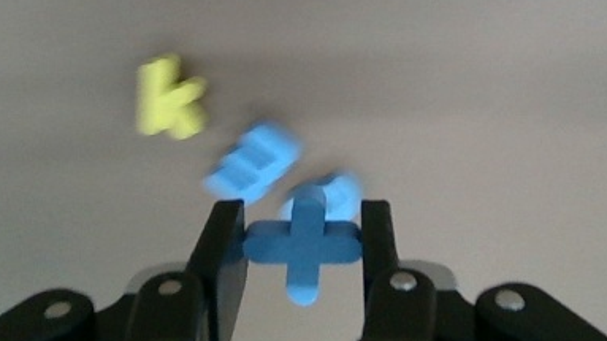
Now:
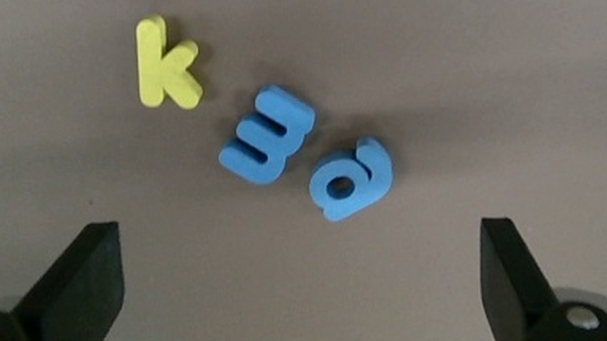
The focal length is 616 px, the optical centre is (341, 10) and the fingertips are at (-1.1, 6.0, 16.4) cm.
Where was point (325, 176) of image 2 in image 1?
[300, 201]
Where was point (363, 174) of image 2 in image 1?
[333, 201]
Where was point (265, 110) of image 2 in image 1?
[255, 143]
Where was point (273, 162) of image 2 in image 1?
[253, 188]
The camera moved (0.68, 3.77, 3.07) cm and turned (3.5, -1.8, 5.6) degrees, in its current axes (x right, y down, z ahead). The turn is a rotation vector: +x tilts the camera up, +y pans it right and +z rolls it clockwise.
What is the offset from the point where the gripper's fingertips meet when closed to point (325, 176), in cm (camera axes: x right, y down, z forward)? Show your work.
Match in image 1: (300, 201)
Lens distortion: small
Without the rotation = (300, 201) rotated by (-3.5, 1.8, -5.6) degrees = (340, 245)
Shift in y = 245 - 176 = 69 px
Pixels from centre = 245 - 10 = 235 px
Depth = (focal length × move down - pixels from centre × move ahead) / shift = (616 × 3.77 - 235 × 3.07) / 69 = (2322.32 - 721.45) / 69 = 1600.87 / 69 = 23.2 cm
Right of the camera = (x - centre x) × depth / focal length = (325 - 341) × 23.2 / 616 = -0.6 cm
Down from the camera = (y - centre y) × depth / focal length = (176 - 10) × 23.2 / 616 = 6.3 cm
From the fingertips = (right, down, depth) - fingertips = (-0.6, 6.3, 23.2) - (-1.1, 6.0, 16.4) = (0.5, 0.3, 6.8) cm
Between the fingers? no
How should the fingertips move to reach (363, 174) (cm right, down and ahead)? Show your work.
Match in image 1: (333, 201)
Lens distortion: small
Without the rotation = (333, 201) rotated by (-3.5, 1.8, -5.6) degrees = (373, 242)
Shift in y = 242 - 174 = 68 px
Pixels from centre = 242 - 10 = 232 px
Depth = (focal length × move down - pixels from centre × move ahead) / shift = (616 × 3.77 - 232 × 3.07) / 68 = (2322.32 - 712.24) / 68 = 1610.08 / 68 = 23.7 cm
Right of the camera = (x - centre x) × depth / focal length = (363 - 341) × 23.7 / 616 = 0.8 cm
Down from the camera = (y - centre y) × depth / focal length = (174 - 10) × 23.7 / 616 = 6.3 cm
From the fingertips = (right, down, depth) - fingertips = (0.8, 6.3, 23.7) - (-1.1, 6.0, 16.4) = (1.9, 0.3, 7.3) cm
Between the fingers? no
